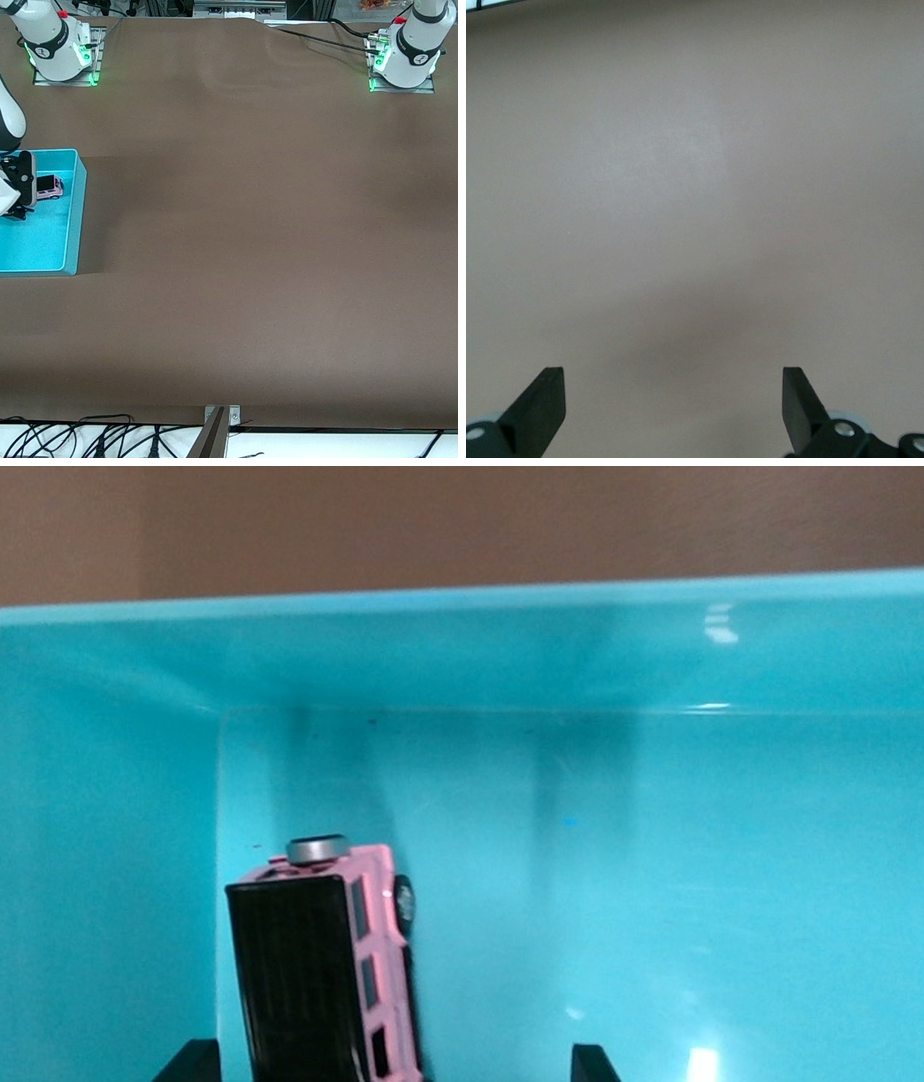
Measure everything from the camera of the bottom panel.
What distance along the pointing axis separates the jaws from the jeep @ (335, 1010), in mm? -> Around 28 millimeters forward.
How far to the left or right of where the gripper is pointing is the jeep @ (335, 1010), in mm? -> That's 22 millimeters left.
